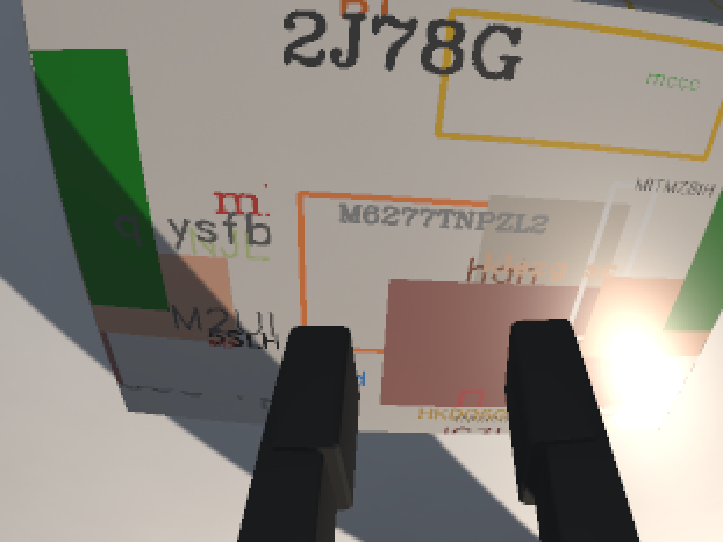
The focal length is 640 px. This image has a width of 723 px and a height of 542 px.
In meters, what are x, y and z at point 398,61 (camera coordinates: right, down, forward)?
(0.007, -0.040, 0.118)

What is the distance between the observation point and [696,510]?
0.322 meters

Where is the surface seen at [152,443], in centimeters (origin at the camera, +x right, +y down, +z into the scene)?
(-9.8, 8.0, 28.4)

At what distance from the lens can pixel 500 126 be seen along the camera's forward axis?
12.6 centimetres

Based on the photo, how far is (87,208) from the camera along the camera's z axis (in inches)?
5.68

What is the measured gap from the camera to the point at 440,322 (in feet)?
0.534

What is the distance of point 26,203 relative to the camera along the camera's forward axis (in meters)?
0.198

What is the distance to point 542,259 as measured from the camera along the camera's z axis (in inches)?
5.84

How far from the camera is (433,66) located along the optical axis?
11.9 cm

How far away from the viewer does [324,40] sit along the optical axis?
0.381 feet
